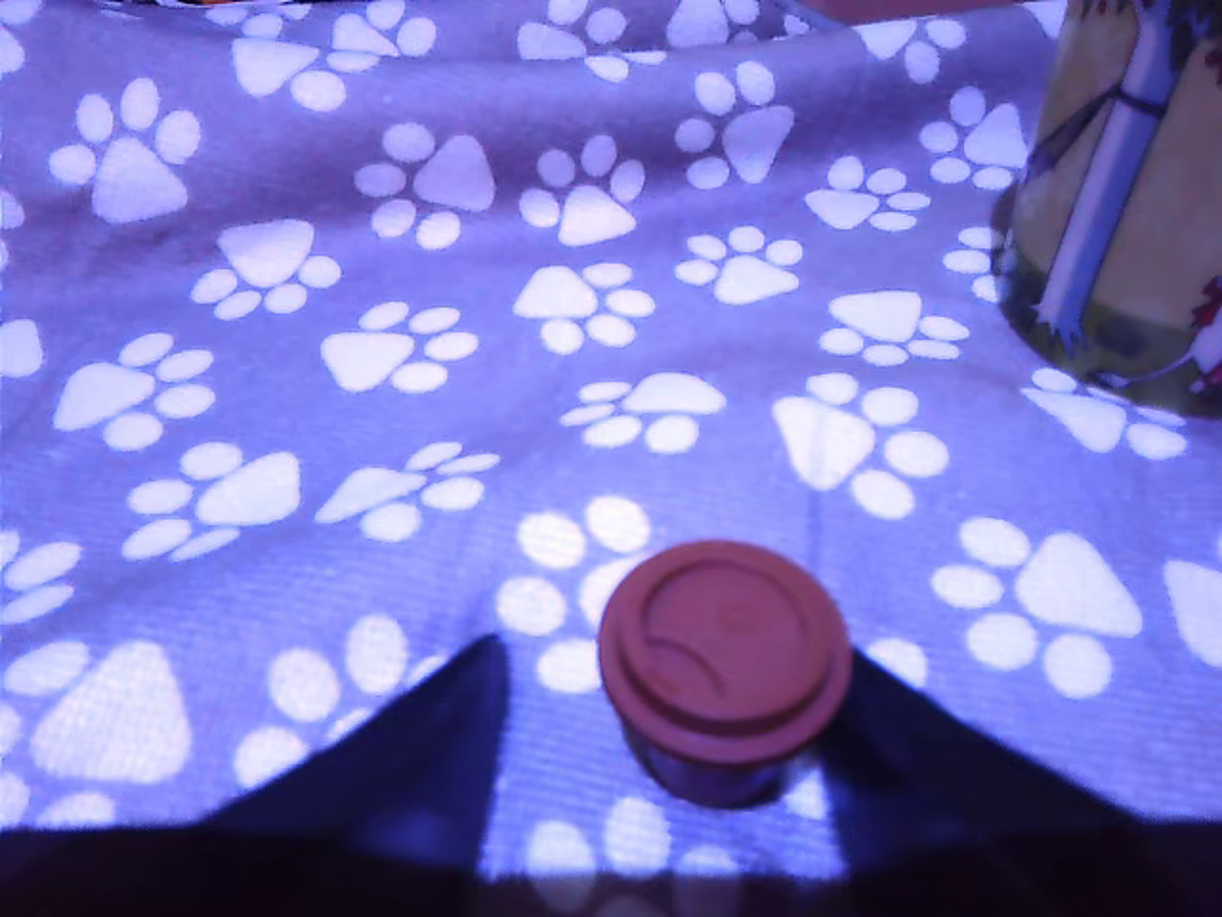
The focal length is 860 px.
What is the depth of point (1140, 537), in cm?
15.2
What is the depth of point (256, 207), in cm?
20.6
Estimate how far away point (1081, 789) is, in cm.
8.1
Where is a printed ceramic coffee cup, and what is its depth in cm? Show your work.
Pixel: (722, 644)
Opposite edges: (617, 590), (812, 738)
Apparent size = √((812 - 617)² + (738 - 590)²) = 245 px
Actual size ≈ 3.1 cm
Distance = focal length × actual size / apparent size = 860 × 3.1 / 245 = 10.9 cm
